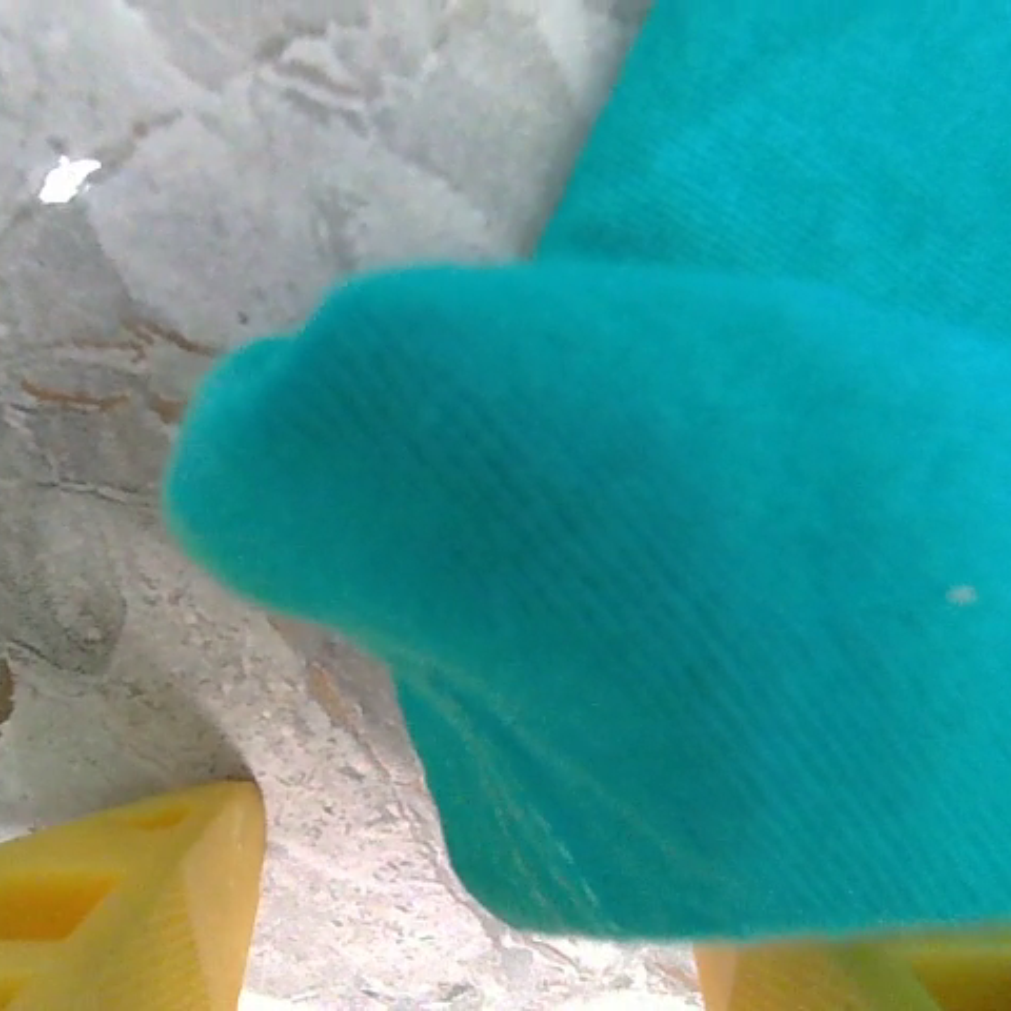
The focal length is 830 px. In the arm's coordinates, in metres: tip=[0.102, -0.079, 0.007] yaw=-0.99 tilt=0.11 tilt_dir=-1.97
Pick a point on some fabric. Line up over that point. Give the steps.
Fabric: pixel (708, 510)
Spot straight below the gripper: (462, 817)
Gap right in the image ≈ 0.016 m
Gap up in the image ≈ 0.048 m
Image right, in the arm's axes = (cos(yaw), sin(yaw)) = (cos(-0.99), sin(-0.99)) = (0.549, -0.836)
Image up, in the arm's axes = (-sin(yaw), cos(yaw)) = (0.836, 0.549)
Move = gap right · image right + gap up · image up = 0.016 · (0.549, -0.836) + 0.048 · (0.836, 0.549) = (0.049, 0.013) m
New position = tip + move = (0.102, -0.079) + (0.049, 0.013) = (0.151, -0.066) m
Length of the move = √(0.049² + 0.013²) = 0.051 m
Lined up before moving (within 0.02 m)? 0.051 ≥ 0.02, so no
